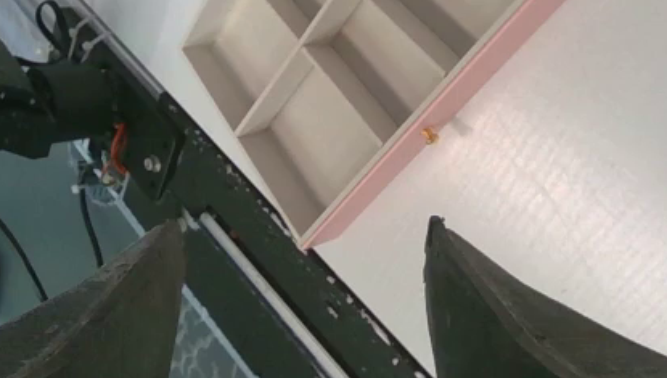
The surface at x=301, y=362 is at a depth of 18.7 in.
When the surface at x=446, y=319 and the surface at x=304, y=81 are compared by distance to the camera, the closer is the surface at x=446, y=319.
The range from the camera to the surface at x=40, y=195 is 27.4 in.
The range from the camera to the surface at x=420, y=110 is 13.4 in.
